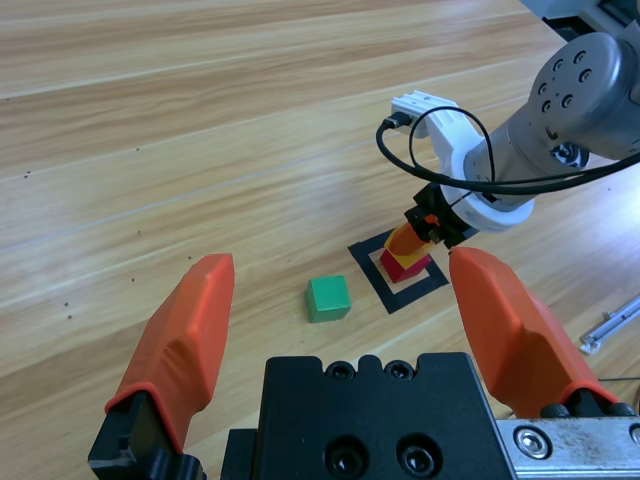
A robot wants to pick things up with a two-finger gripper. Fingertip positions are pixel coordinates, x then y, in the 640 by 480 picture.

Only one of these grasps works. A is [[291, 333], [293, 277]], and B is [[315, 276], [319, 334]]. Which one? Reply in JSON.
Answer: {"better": "B", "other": "misses"}

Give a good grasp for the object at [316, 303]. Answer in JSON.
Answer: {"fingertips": [[314, 275], [331, 333]]}

